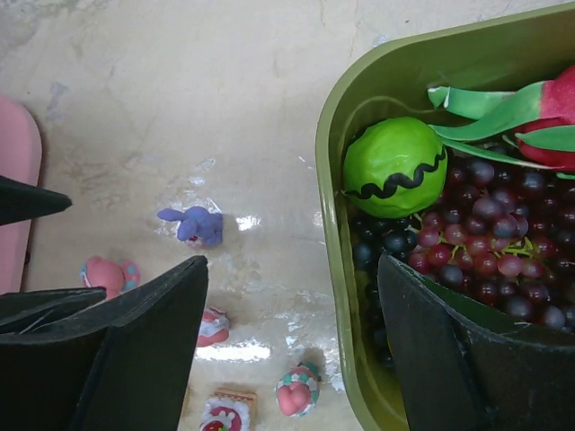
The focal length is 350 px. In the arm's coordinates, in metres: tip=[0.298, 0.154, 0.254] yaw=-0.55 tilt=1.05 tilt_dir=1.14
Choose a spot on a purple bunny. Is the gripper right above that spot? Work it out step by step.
Purple bunny: pixel (193, 224)
Going straight down, the gripper lands at: (338, 273)
Offset right in the image ≈ -0.133 m
Offset up in the image ≈ 0.046 m
Image right, in the arm's axes = (cos(yaw), sin(yaw)) = (cos(-0.55), sin(-0.55)) = (0.853, -0.523)
Image up, in the arm's axes = (-sin(yaw), cos(yaw)) = (0.523, 0.853)
Move = offset right × image right + offset up × image up = -0.133 × (0.853, -0.523) + 0.046 × (0.523, 0.853) = (-0.089, 0.109) m
New position = tip + move = (0.298, 0.154) + (-0.089, 0.109) = (0.209, 0.263) m
Length of the move = √((-0.089)² + 0.109²) = 0.141 m
Lined up (within 0.02 m)? 0.141 ≥ 0.02, so no
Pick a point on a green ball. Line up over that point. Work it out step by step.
Green ball: pixel (395, 166)
Going straight down, the gripper lands at: (338, 273)
Offset right in the image ≈ 0.052 m
Offset up in the image ≈ 0.073 m
Image right, in the arm's axes = (cos(yaw), sin(yaw)) = (cos(-0.55), sin(-0.55)) = (0.853, -0.523)
Image up, in the arm's axes = (-sin(yaw), cos(yaw)) = (0.523, 0.853)
Move = offset right × image right + offset up × image up = 0.052 × (0.853, -0.523) + 0.073 × (0.523, 0.853) = (0.083, 0.035) m
New position = tip + move = (0.298, 0.154) + (0.083, 0.035) = (0.381, 0.189) m
Length of the move = √(0.083² + 0.035²) = 0.090 m
Lined up already (within 0.02 m)? 0.090 ≥ 0.02, so no
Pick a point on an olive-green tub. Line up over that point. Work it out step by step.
Olive-green tub: pixel (332, 180)
Going straight down, the gripper lands at: (338, 273)
Offset right in the image ≈ 0.010 m
Offset up in the image ≈ 0.058 m
Image right, in the arm's axes = (cos(yaw), sin(yaw)) = (cos(-0.55), sin(-0.55)) = (0.853, -0.523)
Image up, in the arm's axes = (-sin(yaw), cos(yaw)) = (0.523, 0.853)
Move = offset right × image right + offset up × image up = 0.010 × (0.853, -0.523) + 0.058 × (0.523, 0.853) = (0.039, 0.044) m
New position = tip + move = (0.298, 0.154) + (0.039, 0.044) = (0.337, 0.198) m
Length of the move = √(0.039² + 0.044²) = 0.059 m
Lined up already (within 0.02 m)? 0.059 ≥ 0.02, so no
